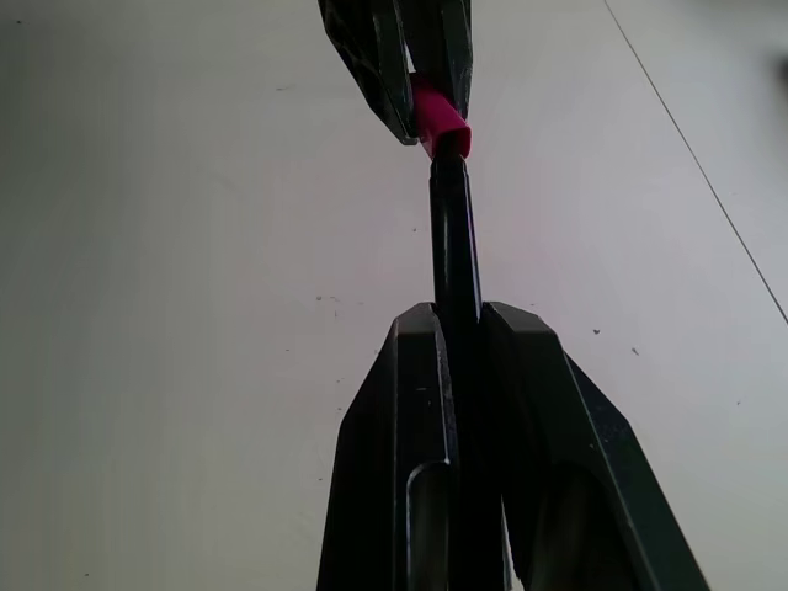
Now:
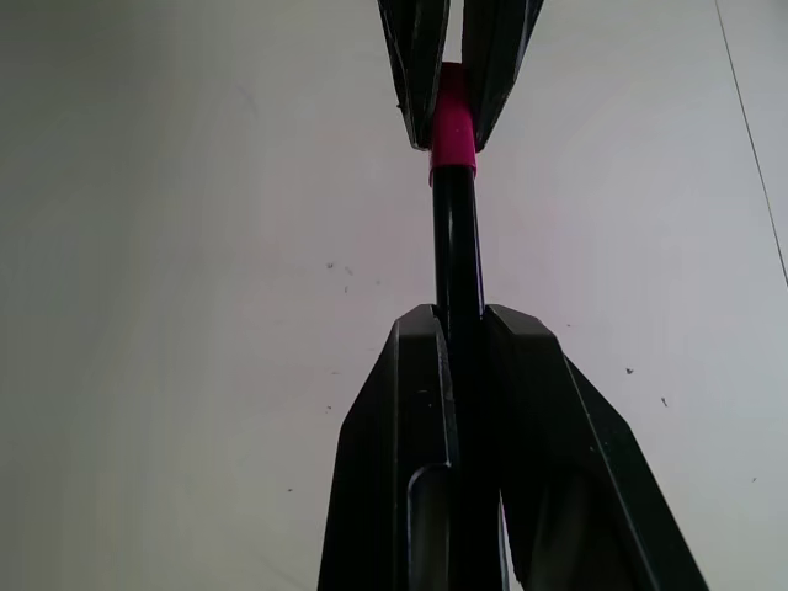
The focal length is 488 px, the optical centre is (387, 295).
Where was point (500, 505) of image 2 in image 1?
on the gripper
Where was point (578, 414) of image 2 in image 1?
on the gripper
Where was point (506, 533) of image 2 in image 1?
on the gripper
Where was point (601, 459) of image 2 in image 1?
on the gripper
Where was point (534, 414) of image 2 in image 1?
on the gripper
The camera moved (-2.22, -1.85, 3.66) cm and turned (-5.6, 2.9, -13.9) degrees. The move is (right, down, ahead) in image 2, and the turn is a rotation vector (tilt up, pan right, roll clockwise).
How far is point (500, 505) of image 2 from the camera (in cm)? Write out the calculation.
In image 1: it moves with the camera, so can't triangulate
Depth by eye: about 7.2 cm
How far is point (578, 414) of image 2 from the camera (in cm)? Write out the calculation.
In image 1: it moves with the camera, so can't triangulate
Depth by eye: about 6.4 cm
